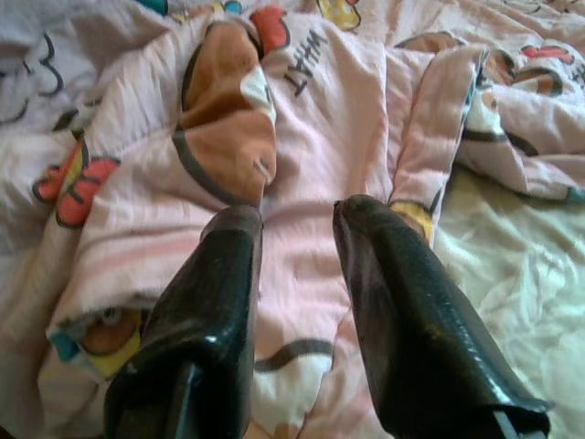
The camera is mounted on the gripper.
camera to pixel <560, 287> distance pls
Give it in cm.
about 30.3 cm
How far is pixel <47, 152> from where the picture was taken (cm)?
about 28.2 cm
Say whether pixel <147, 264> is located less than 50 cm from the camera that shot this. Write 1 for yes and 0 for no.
1
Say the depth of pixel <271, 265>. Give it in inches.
about 10.3 in
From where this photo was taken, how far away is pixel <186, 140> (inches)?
about 10.4 in
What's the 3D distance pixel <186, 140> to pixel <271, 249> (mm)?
about 100 mm
